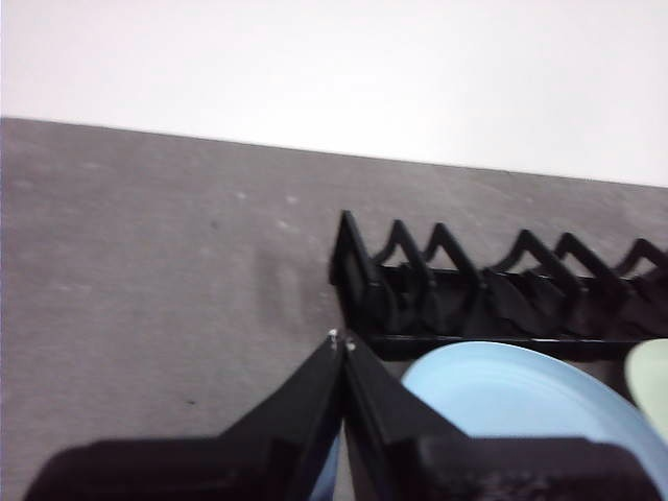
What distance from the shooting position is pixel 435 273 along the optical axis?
1.585 ft

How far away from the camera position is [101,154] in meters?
0.630

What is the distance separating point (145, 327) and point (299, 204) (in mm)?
285

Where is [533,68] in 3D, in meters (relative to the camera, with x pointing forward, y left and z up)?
(0.785, -0.316, 0.301)

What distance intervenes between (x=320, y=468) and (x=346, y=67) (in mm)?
727

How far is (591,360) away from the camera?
17.60 inches

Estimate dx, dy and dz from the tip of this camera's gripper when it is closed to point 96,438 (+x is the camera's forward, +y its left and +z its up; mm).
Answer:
(158, 150, -88)

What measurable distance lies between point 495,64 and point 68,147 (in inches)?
25.54

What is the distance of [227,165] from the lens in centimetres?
67.7

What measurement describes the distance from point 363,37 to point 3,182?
0.516 metres

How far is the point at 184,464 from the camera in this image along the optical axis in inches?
2.10

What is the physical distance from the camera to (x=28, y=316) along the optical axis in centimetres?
36.5

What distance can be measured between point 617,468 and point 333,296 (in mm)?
409

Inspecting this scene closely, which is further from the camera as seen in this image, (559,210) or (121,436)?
(559,210)

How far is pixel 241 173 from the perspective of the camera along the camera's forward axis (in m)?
0.662

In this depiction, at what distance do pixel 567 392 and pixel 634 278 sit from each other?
0.712ft

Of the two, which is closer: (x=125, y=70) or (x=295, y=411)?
(x=295, y=411)

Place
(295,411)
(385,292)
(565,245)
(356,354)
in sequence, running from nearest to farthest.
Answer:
(295,411) < (356,354) < (385,292) < (565,245)

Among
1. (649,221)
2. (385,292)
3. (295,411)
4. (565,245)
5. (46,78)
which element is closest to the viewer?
(295,411)

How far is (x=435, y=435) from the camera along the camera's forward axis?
0.254ft

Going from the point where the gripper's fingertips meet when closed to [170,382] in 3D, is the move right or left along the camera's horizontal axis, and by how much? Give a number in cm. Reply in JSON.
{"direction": "left", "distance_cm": 12.1}

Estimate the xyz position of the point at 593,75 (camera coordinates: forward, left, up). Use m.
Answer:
(0.806, -0.425, 0.297)

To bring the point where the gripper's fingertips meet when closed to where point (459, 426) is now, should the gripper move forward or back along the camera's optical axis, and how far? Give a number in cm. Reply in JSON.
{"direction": "forward", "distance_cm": 22.3}

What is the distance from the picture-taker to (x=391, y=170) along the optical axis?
2.556 feet

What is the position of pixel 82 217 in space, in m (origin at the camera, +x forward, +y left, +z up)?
(0.496, 0.270, 0.035)

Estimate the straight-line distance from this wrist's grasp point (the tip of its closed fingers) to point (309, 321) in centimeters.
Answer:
29.2

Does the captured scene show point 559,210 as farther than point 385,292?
Yes
